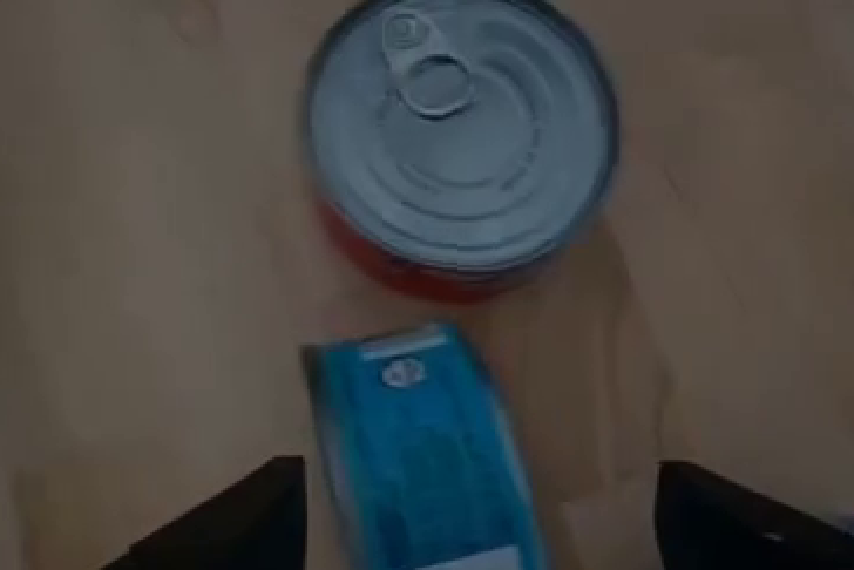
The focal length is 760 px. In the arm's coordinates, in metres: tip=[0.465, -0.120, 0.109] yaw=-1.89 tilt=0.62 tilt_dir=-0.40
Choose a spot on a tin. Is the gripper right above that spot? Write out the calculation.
Tin: at (435, 538)
Where the gripper would land: (474, 514)
Gap right in the picture ~ -0.007 m
Gap up in the picture ~ -0.004 m
Picture right, in the arm's axes = (cos(yaw), sin(yaw)) = (cos(-1.89), sin(-1.89)) = (-0.314, -0.949)
Picture up, in the arm's axes = (-sin(yaw), cos(yaw)) = (0.949, -0.314)
Move = gap right * picture right + gap up * picture up = -0.007 * (-0.314, -0.949) + (-0.004) * (0.949, -0.314) = (-0.002, 0.008) m
Target = tip + move = (0.465, -0.120) + (-0.002, 0.008) = (0.463, -0.112) m
Length of the move = sqrt((-0.002)**2 + 0.008**2) = 0.008 m
Lined up (within 0.02 m)? 0.008 < 0.02, so yes
